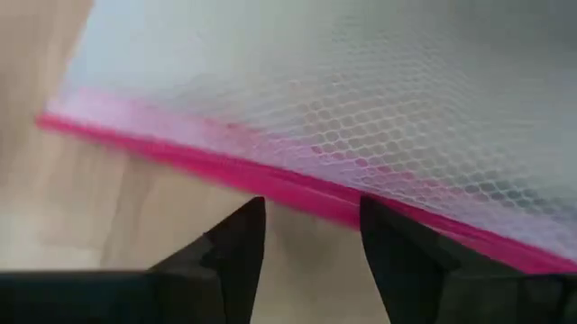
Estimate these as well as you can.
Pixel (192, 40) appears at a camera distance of 12.4 centimeters.
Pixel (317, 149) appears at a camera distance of 11.4 centimeters.
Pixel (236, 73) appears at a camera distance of 12.2 centimeters.
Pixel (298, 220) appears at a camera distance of 11.3 centimeters.
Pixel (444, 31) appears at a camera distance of 11.8 centimeters.
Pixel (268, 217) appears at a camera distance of 11.5 centimeters.
